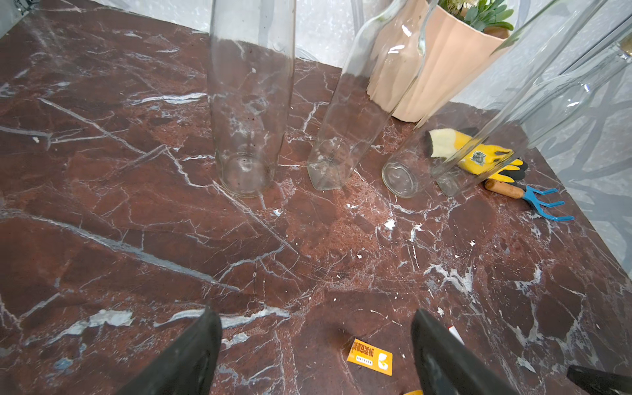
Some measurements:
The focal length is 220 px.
Q1. From the camera's perspective on the wrist, up or down to point at the orange label seen at (367, 355)?
A1. Down

Q2. Measured only along the gripper's pointing direction, how far away from the fingertips is the orange label seen at (367, 355)? Round it.
A2. About 0.08 m

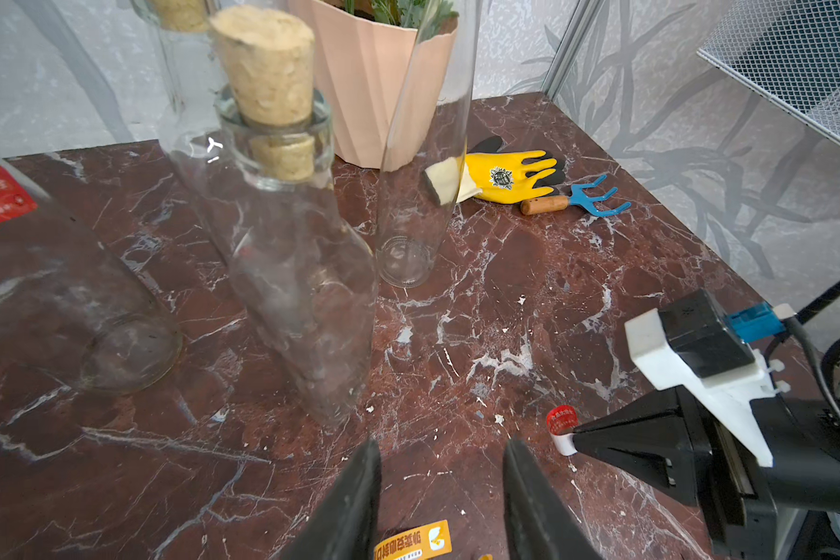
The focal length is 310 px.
Q3. From the camera's perspective on the wrist, up or down to point at the cork seen at (185, 18)?
A3. Up

Q4. Measured only along the gripper's pointing direction, how far away from the fingertips is the cork seen at (185, 18)? Round it.
A4. About 0.09 m

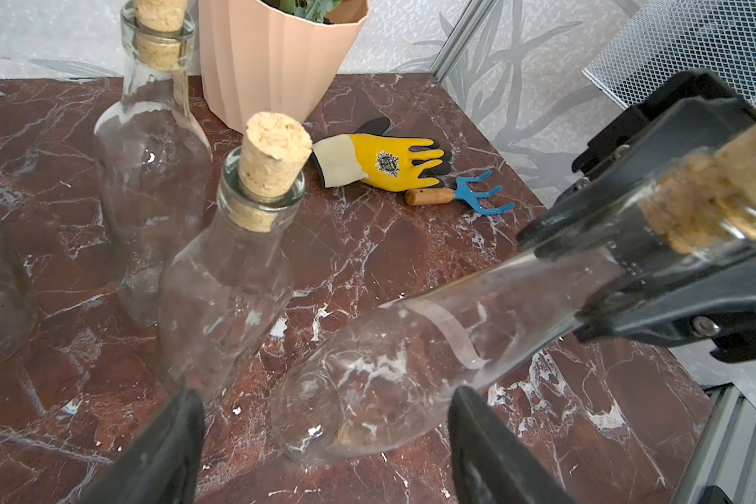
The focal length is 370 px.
Q5. From the camera's perspective on the wrist, up or down to point at the cork seen at (691, 202)?
A5. Up

Q6. Measured only along the gripper's pointing direction, how far away from the fingertips is the tall bottle seen at (226, 279)? Round it.
A6. About 0.06 m

